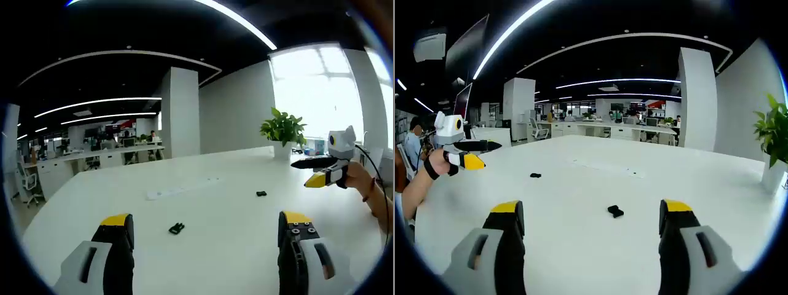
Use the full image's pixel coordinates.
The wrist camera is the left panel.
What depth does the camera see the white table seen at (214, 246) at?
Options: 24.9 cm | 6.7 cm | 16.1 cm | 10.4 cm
16.1 cm
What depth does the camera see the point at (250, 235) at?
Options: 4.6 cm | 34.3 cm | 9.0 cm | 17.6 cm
17.6 cm
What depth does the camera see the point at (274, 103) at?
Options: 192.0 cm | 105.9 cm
192.0 cm
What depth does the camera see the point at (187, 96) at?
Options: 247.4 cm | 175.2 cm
247.4 cm
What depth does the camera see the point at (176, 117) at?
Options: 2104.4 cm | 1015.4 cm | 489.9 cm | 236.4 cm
236.4 cm
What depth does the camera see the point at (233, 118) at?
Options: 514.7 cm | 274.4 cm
274.4 cm
